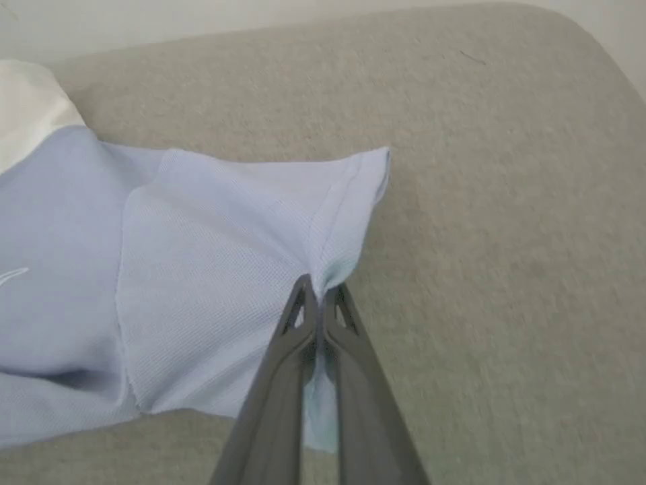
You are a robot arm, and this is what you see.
**Question:** Along the viewing direction, how far away is the spot at x=42, y=169? Give it in centimeters. Reply in plain English.
**Answer:** Somewhere near 17.7 cm.

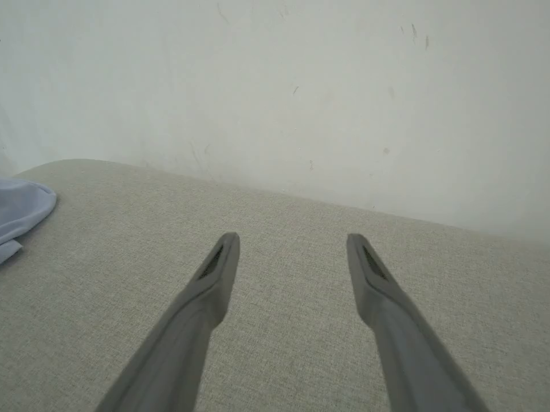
**Question:** Along the viewing direction, how far away is the spot at x=504, y=106? Give it in centimeters. Reply in plain English.
**Answer:** Somewhere near 34.1 cm.

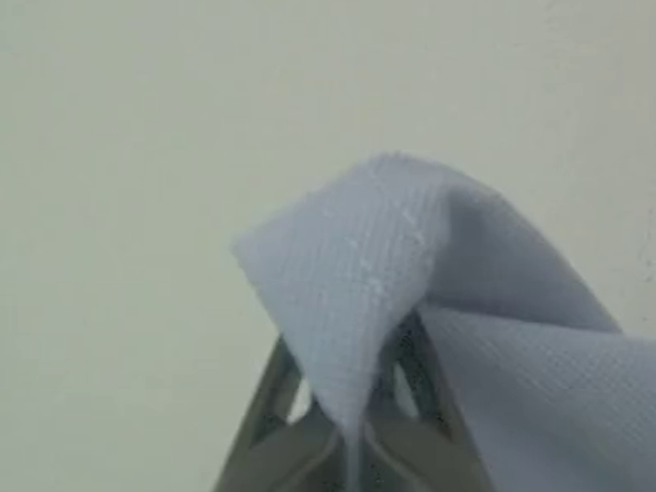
**Question:** Along the viewing direction, how far away is the spot at x=547, y=132? Give it in centimeters. Reply in plain English.
**Answer:** Somewhere near 22.0 cm.

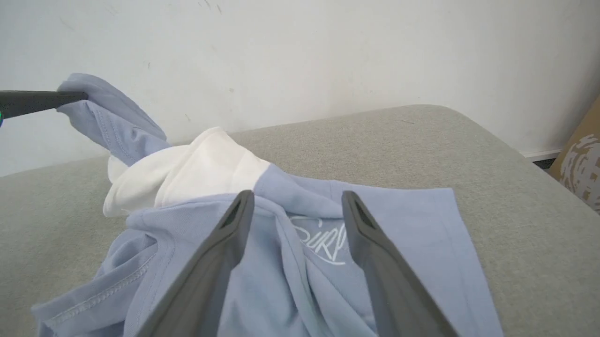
**Question:** Along the viewing direction, how far away is the spot at x=549, y=106? Give it in centimeters. Reply in plain English.
**Answer:** Somewhere near 59.9 cm.

